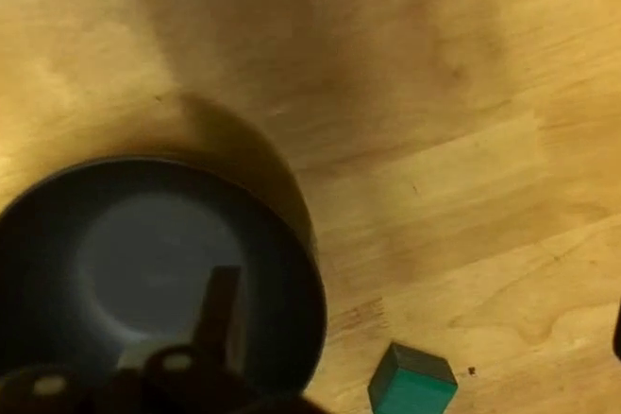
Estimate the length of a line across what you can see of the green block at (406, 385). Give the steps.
Actual size ≈ 4.6 cm
Edges: (374, 375), (449, 400)
Size in the image = √((449 - 374)² + (400 - 375)²) = 79 px
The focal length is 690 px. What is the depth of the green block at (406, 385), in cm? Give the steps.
Depth = focal length × actual size / size in the image = 690 × 4.6 / 79 = 40.2 cm
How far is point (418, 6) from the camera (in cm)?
33.4
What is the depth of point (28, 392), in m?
0.103
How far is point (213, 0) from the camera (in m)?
0.328
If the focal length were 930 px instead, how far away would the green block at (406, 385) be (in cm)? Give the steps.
Depth = focal length × actual size / size in the image = 930 × 4.6 / 79 = 54.2 cm
